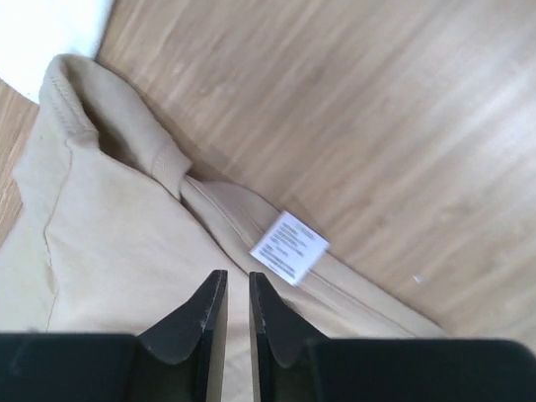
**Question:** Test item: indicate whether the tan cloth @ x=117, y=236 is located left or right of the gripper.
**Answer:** Left.

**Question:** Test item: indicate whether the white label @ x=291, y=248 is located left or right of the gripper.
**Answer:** Right.

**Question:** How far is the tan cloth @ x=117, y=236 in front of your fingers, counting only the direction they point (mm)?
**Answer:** 64 millimeters.

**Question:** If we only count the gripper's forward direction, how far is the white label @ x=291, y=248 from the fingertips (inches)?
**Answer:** 1.8 inches.

